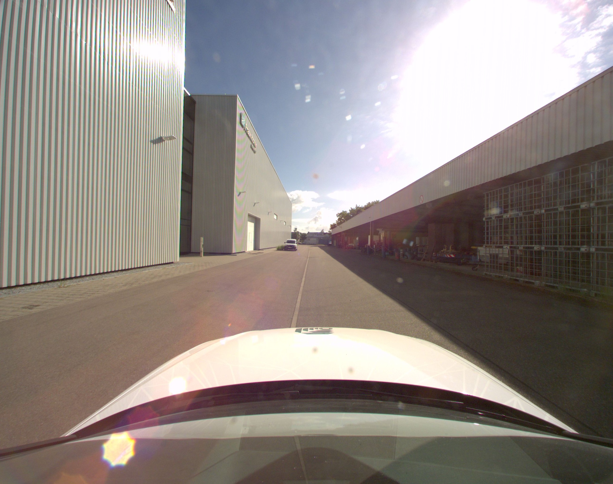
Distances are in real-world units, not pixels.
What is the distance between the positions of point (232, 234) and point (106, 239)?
12.9 m

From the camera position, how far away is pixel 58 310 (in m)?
4.32

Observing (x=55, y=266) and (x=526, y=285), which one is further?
(x=526, y=285)

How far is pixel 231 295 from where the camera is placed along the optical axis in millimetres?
6169

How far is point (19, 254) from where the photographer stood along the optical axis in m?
5.56

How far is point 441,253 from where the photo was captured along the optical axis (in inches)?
560

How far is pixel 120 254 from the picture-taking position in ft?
28.0

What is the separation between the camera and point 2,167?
5205mm

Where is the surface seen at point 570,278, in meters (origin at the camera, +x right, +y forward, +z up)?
(8.47, 7.47, -1.22)

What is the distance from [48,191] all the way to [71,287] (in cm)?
259

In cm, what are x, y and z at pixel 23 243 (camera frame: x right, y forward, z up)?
(-705, 562, -6)

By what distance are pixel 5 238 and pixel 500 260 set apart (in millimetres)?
14757

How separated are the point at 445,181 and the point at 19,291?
1634 centimetres

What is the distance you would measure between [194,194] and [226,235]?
4.64 metres

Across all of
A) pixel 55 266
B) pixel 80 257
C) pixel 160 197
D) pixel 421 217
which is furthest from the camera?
pixel 421 217

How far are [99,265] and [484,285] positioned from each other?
1301cm

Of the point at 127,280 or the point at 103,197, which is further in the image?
the point at 103,197

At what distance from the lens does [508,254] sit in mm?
8425

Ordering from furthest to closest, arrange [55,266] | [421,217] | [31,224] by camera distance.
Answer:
1. [421,217]
2. [55,266]
3. [31,224]

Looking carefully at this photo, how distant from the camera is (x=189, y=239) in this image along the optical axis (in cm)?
2061

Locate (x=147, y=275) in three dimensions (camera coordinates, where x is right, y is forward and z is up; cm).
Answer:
(-593, 832, -126)

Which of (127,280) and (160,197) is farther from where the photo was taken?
(160,197)

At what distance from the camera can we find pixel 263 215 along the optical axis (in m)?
33.6
